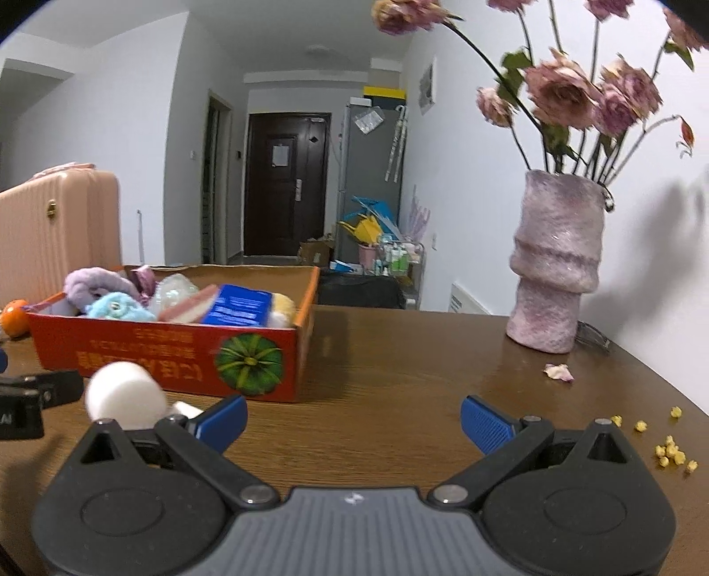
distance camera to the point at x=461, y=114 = 125.3 cm
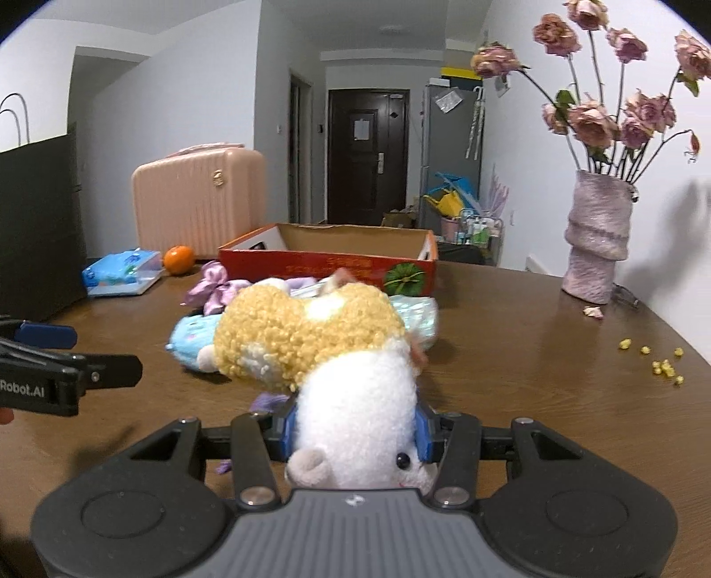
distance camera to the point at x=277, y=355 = 13.9 cm
